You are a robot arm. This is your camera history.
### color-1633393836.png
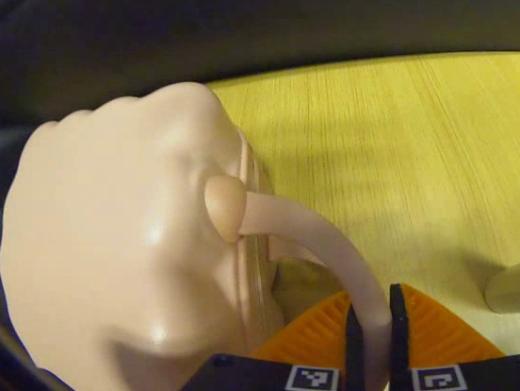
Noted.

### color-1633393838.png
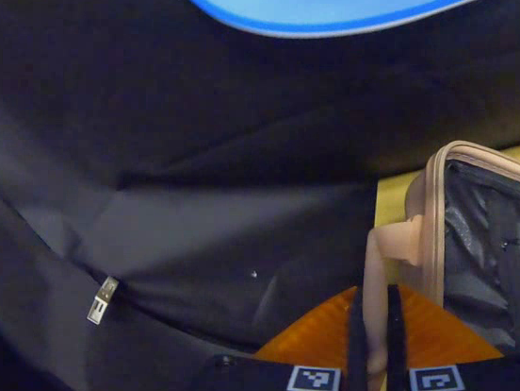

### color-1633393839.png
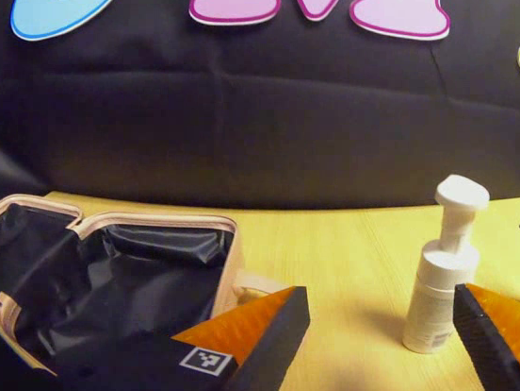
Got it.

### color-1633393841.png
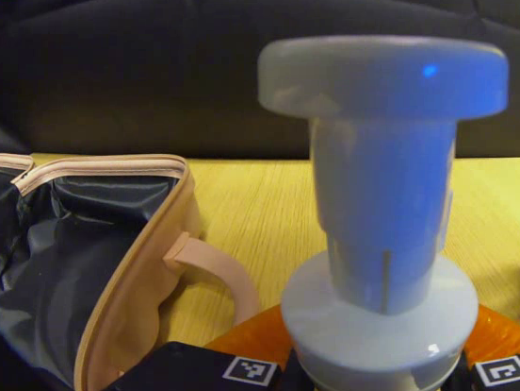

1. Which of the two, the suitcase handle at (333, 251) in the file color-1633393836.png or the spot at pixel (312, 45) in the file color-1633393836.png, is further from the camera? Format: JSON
{"result": "spot at pixel (312, 45) in the file color-1633393836.png"}
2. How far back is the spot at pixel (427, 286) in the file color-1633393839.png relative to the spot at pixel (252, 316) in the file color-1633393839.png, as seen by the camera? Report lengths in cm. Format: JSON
{"result_cm": 5.6}
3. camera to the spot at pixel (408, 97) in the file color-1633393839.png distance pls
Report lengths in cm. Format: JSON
{"result_cm": 34.9}
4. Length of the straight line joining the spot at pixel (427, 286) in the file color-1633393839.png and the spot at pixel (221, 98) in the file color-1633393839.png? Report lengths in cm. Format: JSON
{"result_cm": 34.4}
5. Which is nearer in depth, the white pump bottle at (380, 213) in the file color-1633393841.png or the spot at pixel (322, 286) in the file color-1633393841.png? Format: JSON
{"result": "white pump bottle at (380, 213) in the file color-1633393841.png"}
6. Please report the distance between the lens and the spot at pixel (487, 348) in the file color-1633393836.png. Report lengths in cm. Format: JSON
{"result_cm": 6.9}
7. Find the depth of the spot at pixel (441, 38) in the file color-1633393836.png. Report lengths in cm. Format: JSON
{"result_cm": 25.1}
